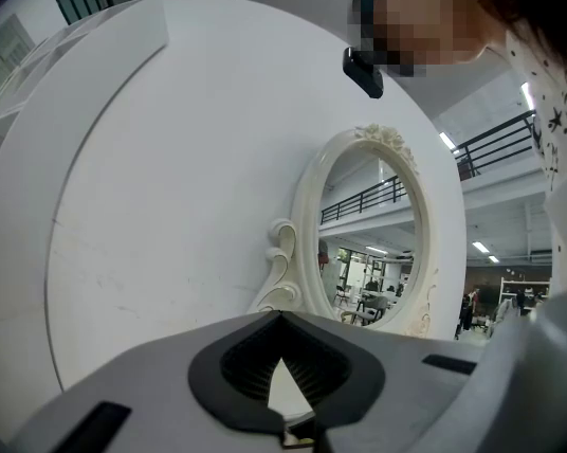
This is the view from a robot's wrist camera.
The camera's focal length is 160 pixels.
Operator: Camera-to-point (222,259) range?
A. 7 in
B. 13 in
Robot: B.
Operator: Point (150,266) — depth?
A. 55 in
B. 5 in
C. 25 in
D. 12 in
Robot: D.
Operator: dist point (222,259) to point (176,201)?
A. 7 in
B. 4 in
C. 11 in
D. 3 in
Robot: A.
